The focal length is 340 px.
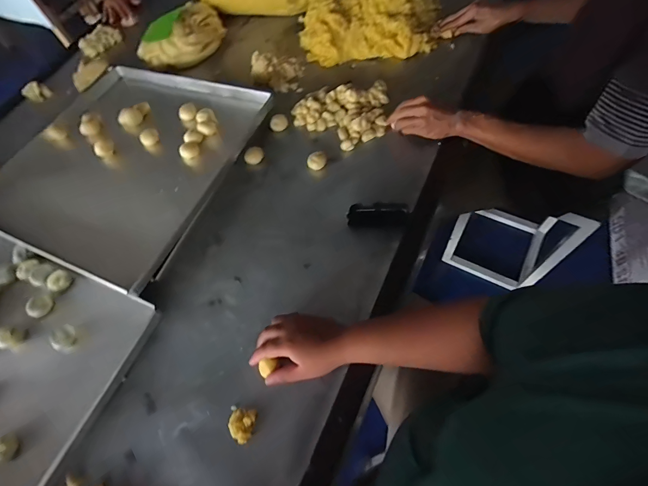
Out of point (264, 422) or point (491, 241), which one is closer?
point (264, 422)

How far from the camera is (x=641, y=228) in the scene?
1072 mm

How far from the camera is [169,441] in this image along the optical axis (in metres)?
0.51

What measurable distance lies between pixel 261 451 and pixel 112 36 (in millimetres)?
1189

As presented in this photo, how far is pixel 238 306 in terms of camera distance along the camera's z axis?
592mm

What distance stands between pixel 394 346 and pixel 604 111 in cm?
46.2

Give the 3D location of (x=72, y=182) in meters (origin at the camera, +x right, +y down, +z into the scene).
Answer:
(-0.610, -0.146, 0.828)

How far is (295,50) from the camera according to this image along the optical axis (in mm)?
894

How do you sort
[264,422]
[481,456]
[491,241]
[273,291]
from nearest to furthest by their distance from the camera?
[481,456]
[264,422]
[273,291]
[491,241]

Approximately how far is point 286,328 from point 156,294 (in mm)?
252

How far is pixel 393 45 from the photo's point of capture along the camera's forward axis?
0.82 meters

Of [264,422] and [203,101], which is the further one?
[203,101]

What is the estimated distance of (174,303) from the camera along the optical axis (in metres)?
0.60

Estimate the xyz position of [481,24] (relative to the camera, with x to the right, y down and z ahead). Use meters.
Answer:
(0.371, -0.514, 0.802)

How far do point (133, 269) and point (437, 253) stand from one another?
1.03 metres

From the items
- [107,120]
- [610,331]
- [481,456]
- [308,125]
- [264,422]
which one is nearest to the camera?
[481,456]

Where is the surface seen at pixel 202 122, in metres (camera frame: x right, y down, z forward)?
(-0.265, -0.261, 0.741)

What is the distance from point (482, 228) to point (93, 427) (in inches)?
48.44

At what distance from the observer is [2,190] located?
0.75 m

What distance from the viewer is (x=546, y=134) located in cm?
54.6

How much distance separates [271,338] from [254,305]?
87mm

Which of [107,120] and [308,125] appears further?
[107,120]

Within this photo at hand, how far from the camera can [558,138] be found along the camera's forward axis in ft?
1.76
